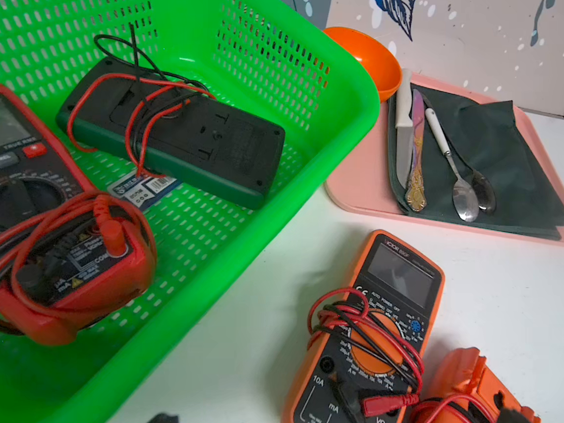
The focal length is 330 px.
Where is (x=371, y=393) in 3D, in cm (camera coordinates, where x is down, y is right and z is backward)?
(11.5, 6.1, -20.8)

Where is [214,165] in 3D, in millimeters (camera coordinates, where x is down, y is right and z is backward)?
(-35, -53, -297)

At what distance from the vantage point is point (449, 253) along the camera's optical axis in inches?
13.41

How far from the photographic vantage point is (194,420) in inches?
8.76

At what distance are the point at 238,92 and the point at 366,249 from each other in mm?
232

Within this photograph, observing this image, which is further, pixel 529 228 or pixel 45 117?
pixel 529 228

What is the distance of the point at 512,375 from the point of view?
27.5 cm

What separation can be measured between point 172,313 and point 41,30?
26.0 cm

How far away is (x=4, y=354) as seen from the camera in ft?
0.747

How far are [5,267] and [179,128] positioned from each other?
0.157 meters

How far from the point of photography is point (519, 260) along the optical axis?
35.8 centimetres

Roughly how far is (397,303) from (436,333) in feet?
0.251

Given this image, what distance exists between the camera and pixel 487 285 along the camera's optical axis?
327mm

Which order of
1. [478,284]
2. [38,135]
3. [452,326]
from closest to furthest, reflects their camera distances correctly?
[38,135] → [452,326] → [478,284]

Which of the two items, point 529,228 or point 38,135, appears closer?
point 38,135

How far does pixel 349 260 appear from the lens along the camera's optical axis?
31.2 cm

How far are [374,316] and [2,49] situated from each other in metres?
0.329

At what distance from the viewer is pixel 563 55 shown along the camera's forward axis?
55.0cm

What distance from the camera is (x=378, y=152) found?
1.313 feet

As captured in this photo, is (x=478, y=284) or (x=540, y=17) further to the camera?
(x=540, y=17)

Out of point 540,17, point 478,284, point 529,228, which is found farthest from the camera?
point 540,17

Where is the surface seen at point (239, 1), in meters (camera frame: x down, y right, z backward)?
(-0.194, -0.037, -0.357)

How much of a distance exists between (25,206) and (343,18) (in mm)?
439
